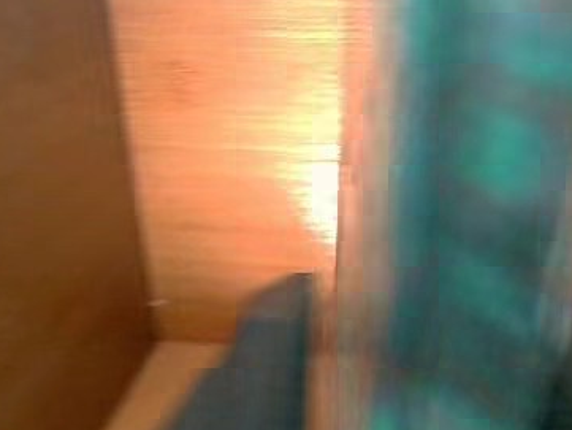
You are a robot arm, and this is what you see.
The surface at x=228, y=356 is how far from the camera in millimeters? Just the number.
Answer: 75
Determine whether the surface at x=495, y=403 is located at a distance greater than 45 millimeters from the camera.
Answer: Yep.
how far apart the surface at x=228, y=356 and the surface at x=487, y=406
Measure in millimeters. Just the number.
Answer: 30
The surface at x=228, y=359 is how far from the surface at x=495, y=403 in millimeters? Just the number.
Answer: 31
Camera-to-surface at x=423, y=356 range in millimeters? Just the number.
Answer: 64
